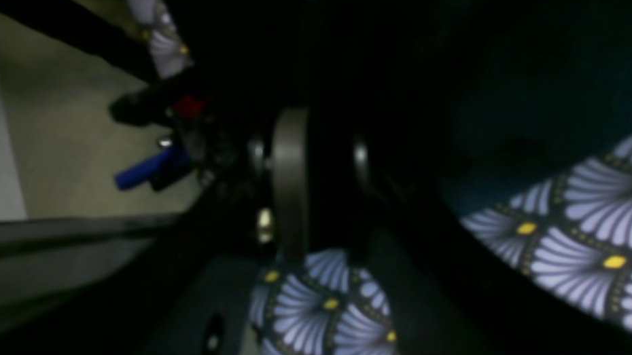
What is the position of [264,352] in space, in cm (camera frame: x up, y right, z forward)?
(-7.3, -2.2, 16.0)

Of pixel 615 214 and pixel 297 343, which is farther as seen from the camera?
pixel 297 343

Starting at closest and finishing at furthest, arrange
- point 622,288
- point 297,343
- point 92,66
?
point 622,288 < point 297,343 < point 92,66

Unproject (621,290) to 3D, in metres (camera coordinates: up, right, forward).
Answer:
(-0.038, 0.102, 0.124)

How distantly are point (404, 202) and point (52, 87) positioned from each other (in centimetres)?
145.6

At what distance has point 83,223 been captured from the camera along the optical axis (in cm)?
23.8

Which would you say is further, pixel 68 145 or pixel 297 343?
pixel 68 145

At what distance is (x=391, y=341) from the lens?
147 millimetres

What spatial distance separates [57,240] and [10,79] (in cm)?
141.7

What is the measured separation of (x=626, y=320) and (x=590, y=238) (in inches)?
1.12

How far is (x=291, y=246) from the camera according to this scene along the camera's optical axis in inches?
3.90

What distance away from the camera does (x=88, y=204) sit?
45.17 inches

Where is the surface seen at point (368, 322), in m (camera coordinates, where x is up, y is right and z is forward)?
(-0.057, 0.021, 0.149)

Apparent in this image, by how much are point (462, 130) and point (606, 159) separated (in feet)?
0.16

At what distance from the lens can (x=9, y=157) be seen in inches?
47.54

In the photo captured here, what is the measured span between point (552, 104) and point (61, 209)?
137.1 centimetres

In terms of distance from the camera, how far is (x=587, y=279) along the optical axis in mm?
127

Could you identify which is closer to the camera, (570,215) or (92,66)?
(570,215)

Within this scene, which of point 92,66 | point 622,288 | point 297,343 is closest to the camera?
point 622,288

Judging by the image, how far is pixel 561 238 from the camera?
5.08 inches

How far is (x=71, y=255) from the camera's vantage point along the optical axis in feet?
0.72

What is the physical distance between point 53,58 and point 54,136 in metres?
0.26

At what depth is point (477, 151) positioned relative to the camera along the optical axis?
13.6cm
